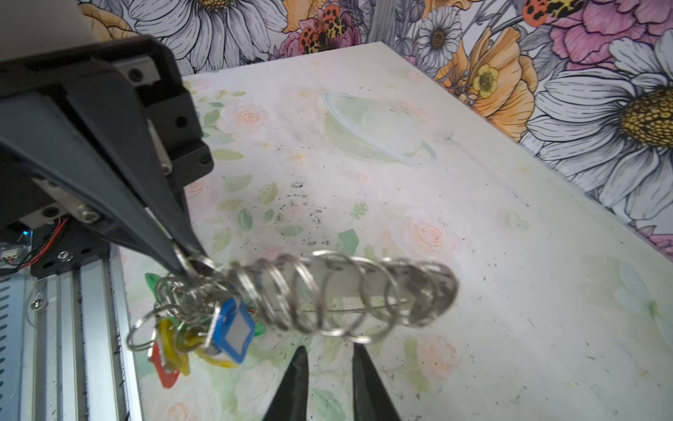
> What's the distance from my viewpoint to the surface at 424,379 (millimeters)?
255 millimeters
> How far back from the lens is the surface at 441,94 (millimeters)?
574 millimeters
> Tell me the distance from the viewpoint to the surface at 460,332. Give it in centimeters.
28.4 centimeters
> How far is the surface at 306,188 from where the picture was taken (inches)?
14.8 inches
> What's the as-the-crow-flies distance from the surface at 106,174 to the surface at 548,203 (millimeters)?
569 millimeters
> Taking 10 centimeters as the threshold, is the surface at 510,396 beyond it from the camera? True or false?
true
